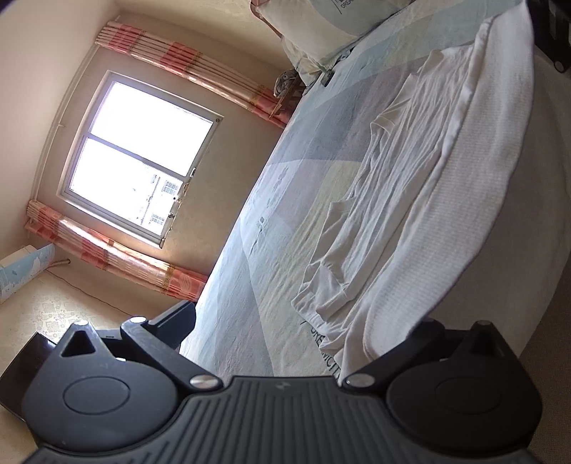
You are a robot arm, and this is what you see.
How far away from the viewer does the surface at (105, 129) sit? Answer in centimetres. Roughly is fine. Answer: Depth: 209cm.
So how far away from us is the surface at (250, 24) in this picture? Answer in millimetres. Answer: Roughly 1534mm from the viewpoint.
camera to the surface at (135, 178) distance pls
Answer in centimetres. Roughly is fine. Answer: Roughly 231cm.
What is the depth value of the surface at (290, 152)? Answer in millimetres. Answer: The surface at (290, 152) sits about 956mm away.
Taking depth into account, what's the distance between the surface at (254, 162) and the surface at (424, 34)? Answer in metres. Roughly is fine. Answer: Somewhere around 2.14m.
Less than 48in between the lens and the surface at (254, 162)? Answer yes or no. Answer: no
